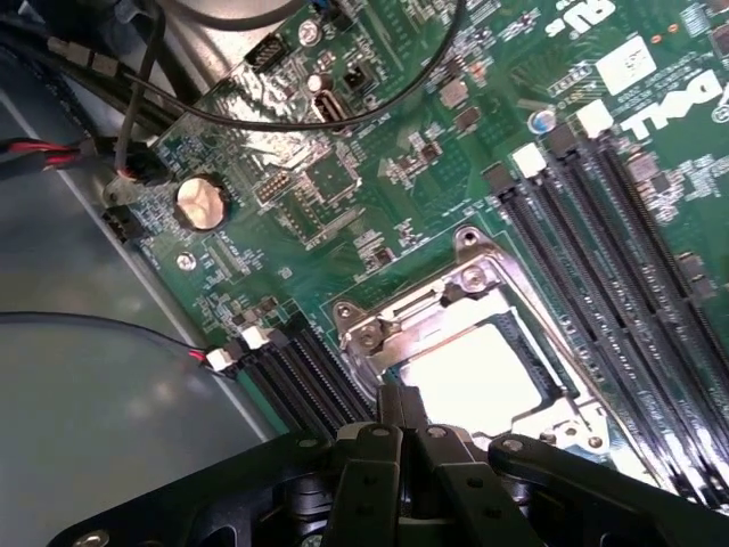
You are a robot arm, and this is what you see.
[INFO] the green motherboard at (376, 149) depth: 0.158 meters
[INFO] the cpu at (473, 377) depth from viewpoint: 0.169 meters
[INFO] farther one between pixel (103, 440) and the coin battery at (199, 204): the coin battery at (199, 204)
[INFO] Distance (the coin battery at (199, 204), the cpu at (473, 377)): 0.124 meters
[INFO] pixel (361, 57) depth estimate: 0.150 meters
